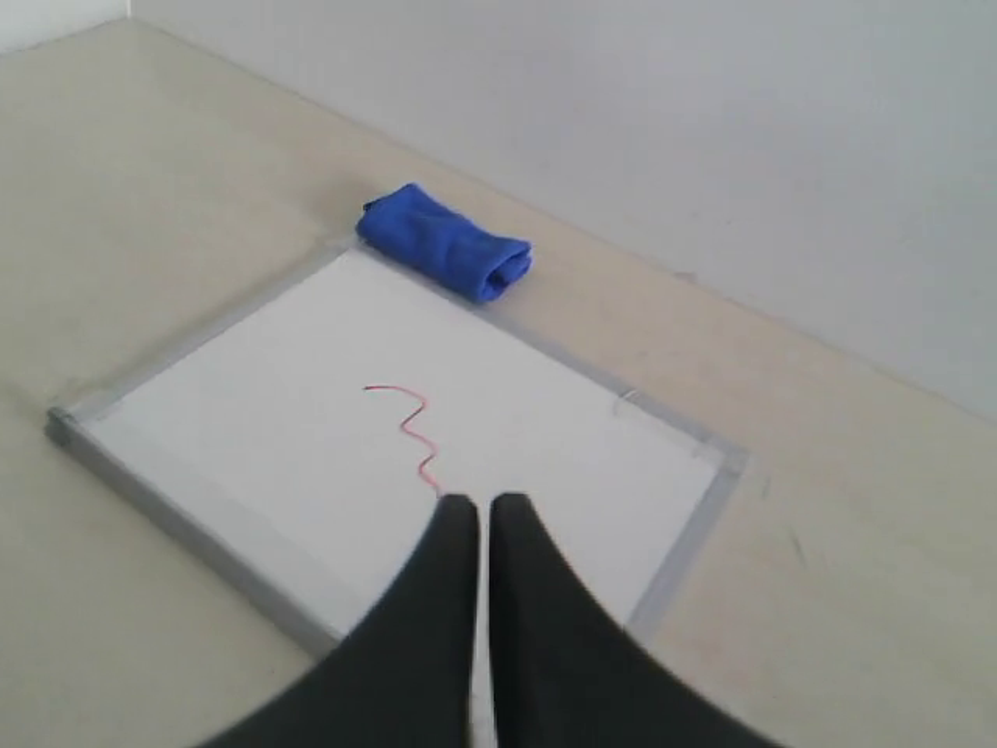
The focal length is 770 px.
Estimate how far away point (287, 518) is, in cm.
49.3
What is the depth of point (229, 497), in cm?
50.0
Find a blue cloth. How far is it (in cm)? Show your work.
Position in the image: (475, 264)
Edges: (368, 204), (516, 280)
Size in pixels = sqrt((516 - 368)^2 + (280 - 204)^2) = 166 px
Actual size: about 15.4 cm
Distance = focal length * actual size / size in pixels = 770 * 15.4 / 166 = 71.4 cm
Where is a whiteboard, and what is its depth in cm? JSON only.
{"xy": [257, 435], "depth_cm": 54.0}
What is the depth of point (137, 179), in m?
0.751
